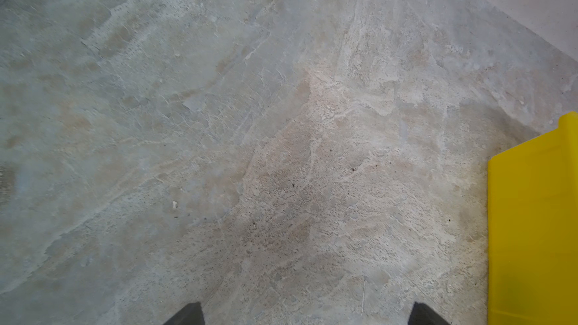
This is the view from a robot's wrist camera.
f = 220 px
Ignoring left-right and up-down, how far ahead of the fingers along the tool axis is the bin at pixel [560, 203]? 8.4 cm
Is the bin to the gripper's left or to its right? right
